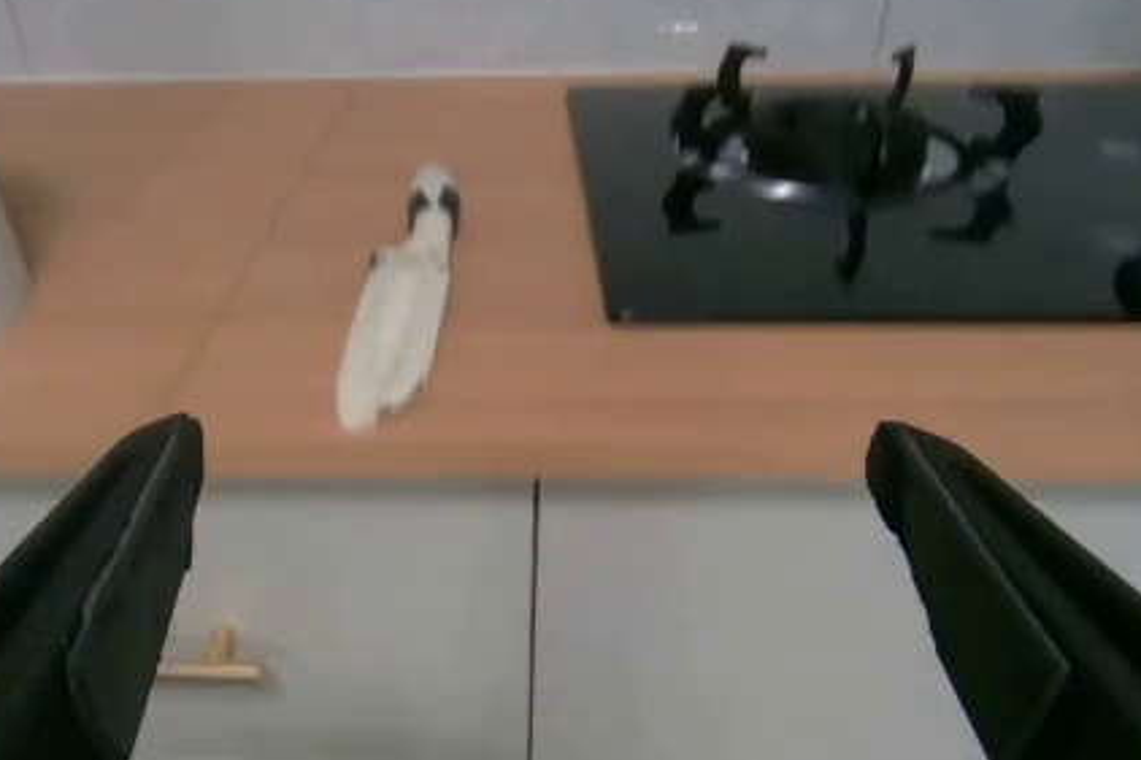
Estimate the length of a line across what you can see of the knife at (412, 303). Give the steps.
Physical span: about 4.2 cm
Edge pixels: (362, 289), (445, 313)
Span in pixels = sqrt((445 - 362)^2 + (313 - 289)^2) = 86 px
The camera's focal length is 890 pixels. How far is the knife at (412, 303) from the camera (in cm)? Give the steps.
Distance = focal length * physical span / span in pixels = 890 * 4.2 / 86 = 43.5 cm
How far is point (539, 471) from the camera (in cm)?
36.9
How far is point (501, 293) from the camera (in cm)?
43.6
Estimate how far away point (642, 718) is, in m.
0.524
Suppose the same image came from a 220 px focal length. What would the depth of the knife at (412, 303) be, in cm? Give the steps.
Distance = focal length * physical span / span in pixels = 220 * 4.2 / 86 = 10.7 cm
